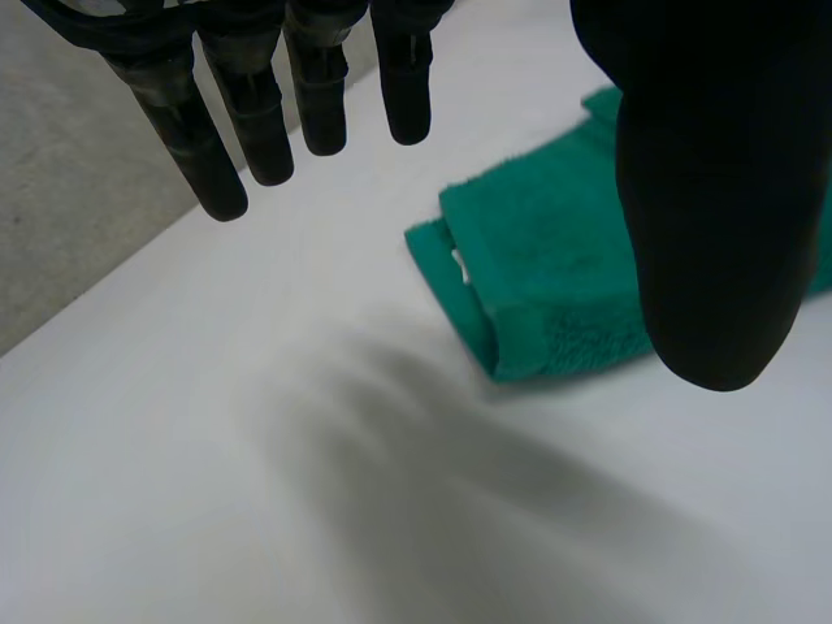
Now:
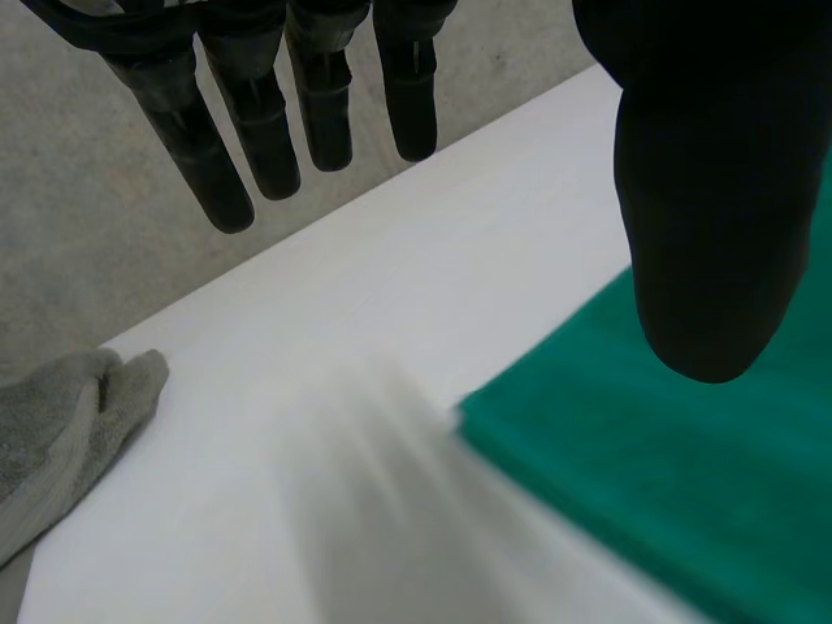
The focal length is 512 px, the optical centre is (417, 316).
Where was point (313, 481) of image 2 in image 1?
[119, 560]
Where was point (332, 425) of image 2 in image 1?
[143, 483]
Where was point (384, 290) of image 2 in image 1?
[206, 311]
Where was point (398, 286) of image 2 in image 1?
[220, 303]
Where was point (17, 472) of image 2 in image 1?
out of view
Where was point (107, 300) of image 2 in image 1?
out of view
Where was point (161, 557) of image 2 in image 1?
out of view
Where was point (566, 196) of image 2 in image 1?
[386, 174]
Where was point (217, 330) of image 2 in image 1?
[26, 396]
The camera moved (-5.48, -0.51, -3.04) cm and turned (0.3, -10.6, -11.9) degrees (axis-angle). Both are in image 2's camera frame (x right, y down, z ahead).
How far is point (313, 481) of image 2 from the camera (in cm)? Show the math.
In image 1: (119, 560)
Lens distortion: small
Without the rotation = (119, 560) rotated by (-0.3, 10.6, 11.9) degrees = (195, 490)
Shift in x = 195 - 313 = -118 px
Pixels from centre = 195 - 417 = -222 px
Depth = (focal length * move right - pixels from centre * move ahead) / shift = (512 * (-5.48) - (-222) * (-3.04)) / (-118) = (-2805.76 - 674.88) / (-118) = -3480.64 / (-118) = 29.5 cm
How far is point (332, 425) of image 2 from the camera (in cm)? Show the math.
In image 1: (143, 483)
Lens distortion: small
Without the rotation = (143, 483) rotated by (-0.3, 10.6, 11.9) degrees = (229, 426)
Shift in x = 229 - 332 = -103 px
Pixels from centre = 229 - 417 = -188 px
Depth = (focal length * move right - pixels from centre * move ahead) / shift = (512 * (-5.48) - (-188) * (-3.04)) / (-103) = (-2805.76 - 571.52) / (-103) = -3377.28 / (-103) = 32.8 cm
